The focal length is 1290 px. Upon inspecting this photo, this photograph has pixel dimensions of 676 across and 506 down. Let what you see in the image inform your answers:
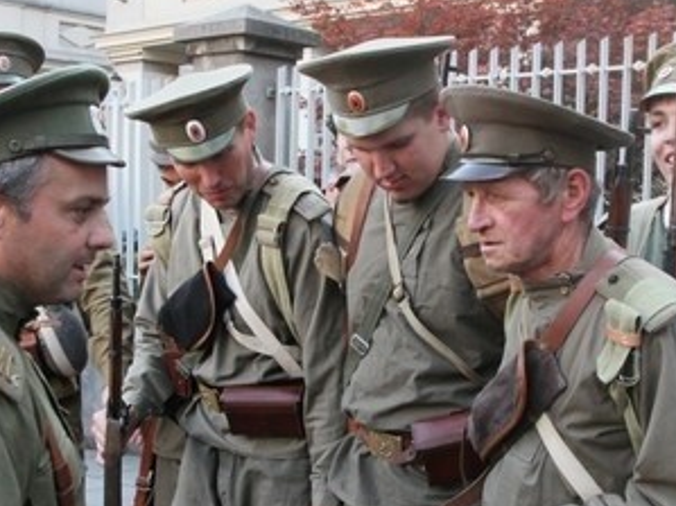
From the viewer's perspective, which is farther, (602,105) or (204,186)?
(602,105)

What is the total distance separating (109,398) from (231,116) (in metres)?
0.86

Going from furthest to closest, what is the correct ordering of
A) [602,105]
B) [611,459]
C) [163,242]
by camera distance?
[602,105] > [163,242] > [611,459]

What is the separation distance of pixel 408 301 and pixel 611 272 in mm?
606

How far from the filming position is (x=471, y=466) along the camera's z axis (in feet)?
9.85

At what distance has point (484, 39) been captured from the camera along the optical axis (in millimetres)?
11957

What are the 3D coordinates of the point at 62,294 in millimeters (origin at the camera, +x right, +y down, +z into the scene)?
(-479, 73, 2251)

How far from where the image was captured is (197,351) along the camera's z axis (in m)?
3.61

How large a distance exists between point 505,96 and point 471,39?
963 centimetres

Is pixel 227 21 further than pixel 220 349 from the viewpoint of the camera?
Yes

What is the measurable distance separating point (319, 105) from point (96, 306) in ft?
12.5

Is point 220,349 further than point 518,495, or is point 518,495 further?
point 220,349

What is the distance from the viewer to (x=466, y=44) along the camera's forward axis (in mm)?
11900

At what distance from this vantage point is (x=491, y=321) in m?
3.12

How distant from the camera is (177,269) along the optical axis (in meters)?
3.80

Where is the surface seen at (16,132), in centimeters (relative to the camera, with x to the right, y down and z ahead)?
(-53, -20, 216)

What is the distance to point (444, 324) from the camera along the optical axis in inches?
123

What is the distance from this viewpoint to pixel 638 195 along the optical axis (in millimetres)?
7440

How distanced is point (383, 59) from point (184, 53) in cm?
681

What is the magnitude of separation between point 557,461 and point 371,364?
2.26 ft

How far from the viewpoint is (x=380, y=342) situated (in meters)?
3.22

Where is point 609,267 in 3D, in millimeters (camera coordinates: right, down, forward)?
(577, 32, 2750)

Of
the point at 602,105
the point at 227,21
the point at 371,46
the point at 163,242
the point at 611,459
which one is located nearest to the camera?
the point at 611,459
